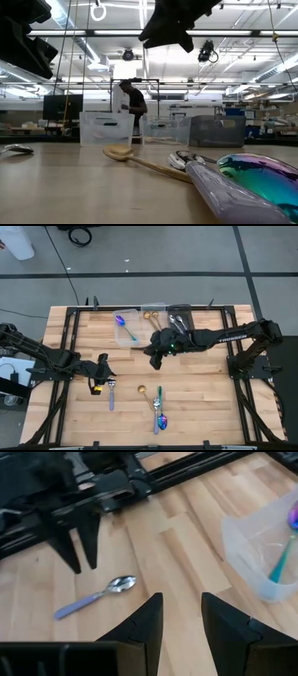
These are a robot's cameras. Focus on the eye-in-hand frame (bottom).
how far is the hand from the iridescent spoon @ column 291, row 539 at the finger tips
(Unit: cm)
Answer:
32.6
